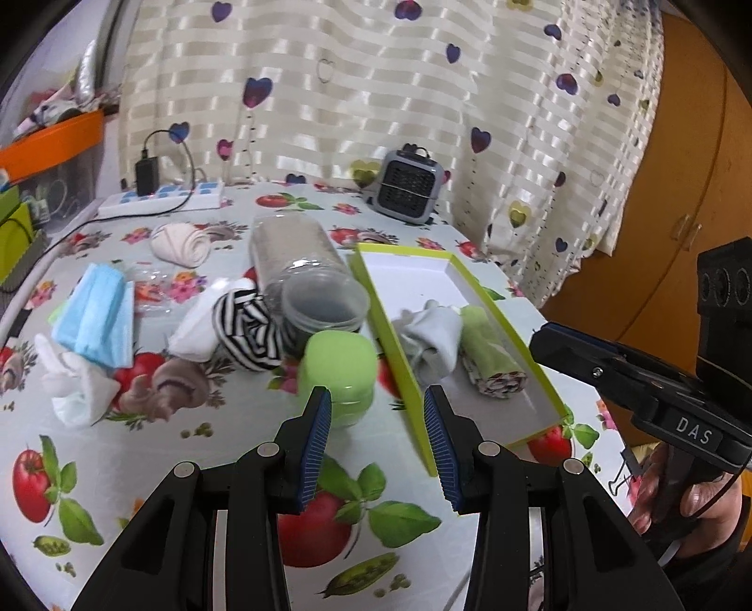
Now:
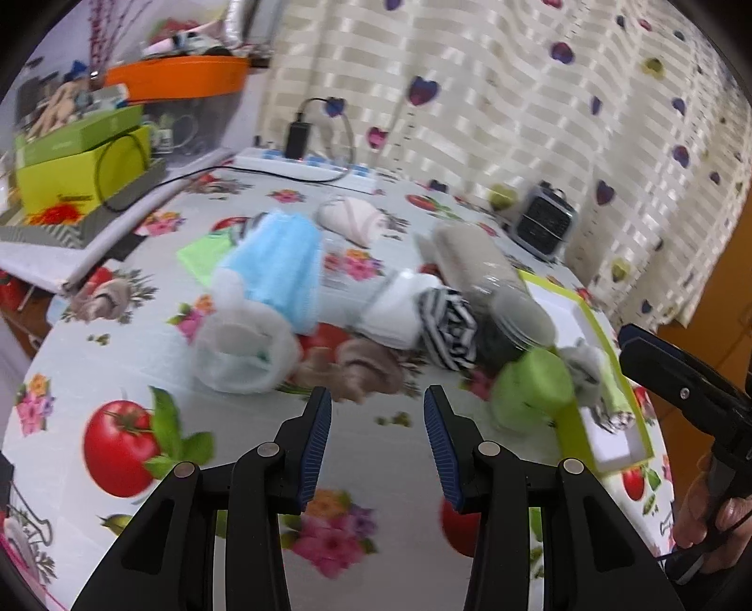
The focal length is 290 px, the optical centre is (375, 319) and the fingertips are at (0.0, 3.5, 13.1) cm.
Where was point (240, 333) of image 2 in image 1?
[63, 380]
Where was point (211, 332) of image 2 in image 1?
[49, 383]
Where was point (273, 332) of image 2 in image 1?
[80, 374]
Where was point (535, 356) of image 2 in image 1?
[315, 340]
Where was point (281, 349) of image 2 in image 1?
[88, 386]
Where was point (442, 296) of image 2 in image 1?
[230, 301]
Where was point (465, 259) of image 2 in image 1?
[270, 253]
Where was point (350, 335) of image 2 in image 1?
[165, 358]
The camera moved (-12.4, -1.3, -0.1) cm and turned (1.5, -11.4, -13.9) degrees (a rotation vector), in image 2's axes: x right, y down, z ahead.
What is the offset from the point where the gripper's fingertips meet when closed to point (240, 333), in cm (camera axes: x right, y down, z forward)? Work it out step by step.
In image 1: (63, 380)
Lens distortion: too large to triangulate
Depth ≈ 14.4 cm
Right of the camera ≈ -7.2 cm
Down from the camera ≈ 0.8 cm
From the fingertips = (right, down, depth) - fingertips = (-7.2, 0.8, 14.4) - (0.0, 3.5, 13.1) = (-7.2, -2.7, 1.3) cm
Between the fingers? no
